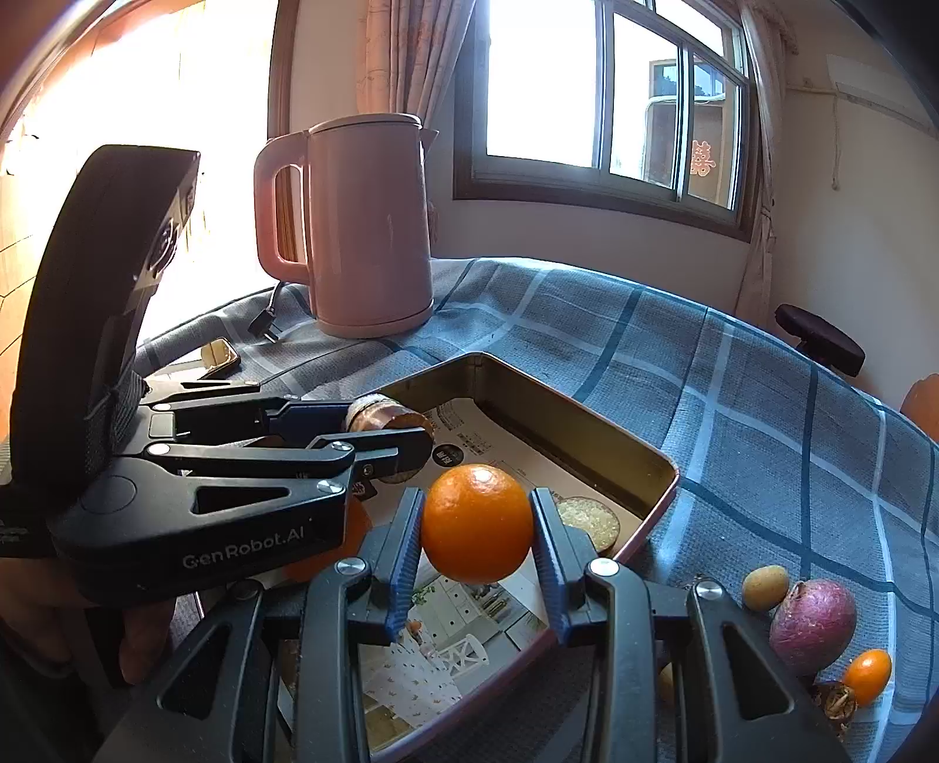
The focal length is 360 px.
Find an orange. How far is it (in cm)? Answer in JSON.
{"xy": [477, 526], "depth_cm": 9.7}
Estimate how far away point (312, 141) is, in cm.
24.9
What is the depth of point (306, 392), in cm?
26.9
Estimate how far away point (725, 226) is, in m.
1.42
